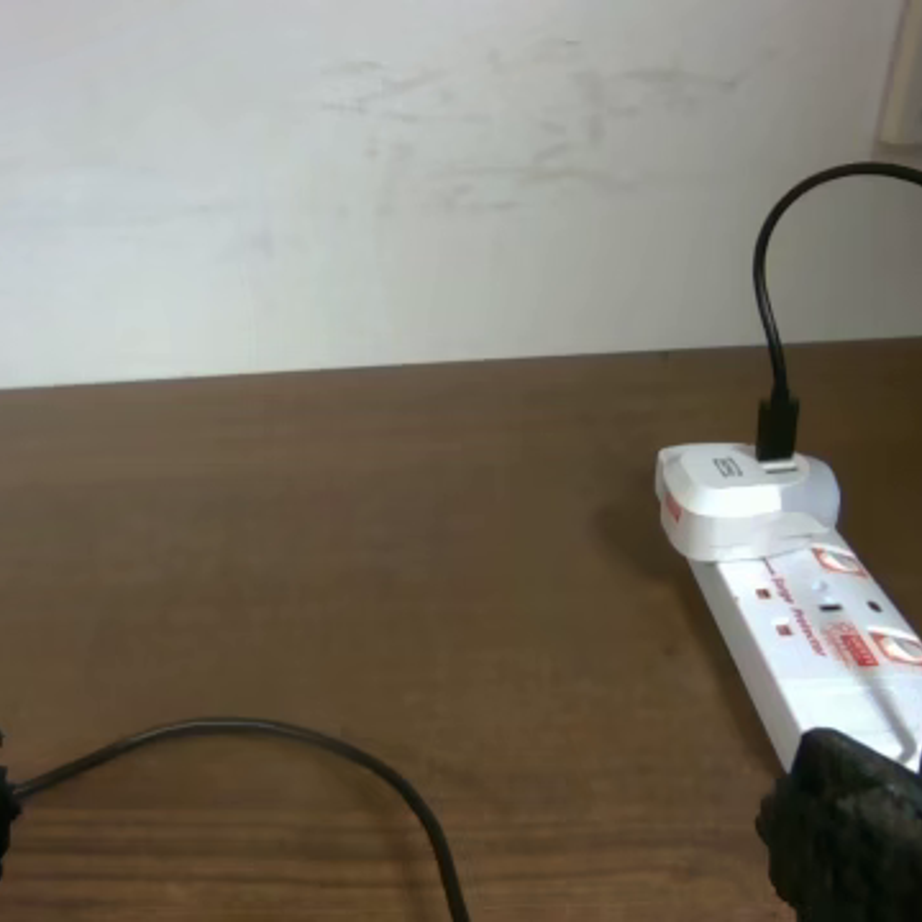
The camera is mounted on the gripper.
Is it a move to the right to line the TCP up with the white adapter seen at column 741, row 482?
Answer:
yes
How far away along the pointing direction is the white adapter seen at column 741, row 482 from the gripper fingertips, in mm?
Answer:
243 millimetres
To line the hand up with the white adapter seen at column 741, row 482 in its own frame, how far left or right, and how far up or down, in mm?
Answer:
144 millimetres to the right, 84 millimetres down
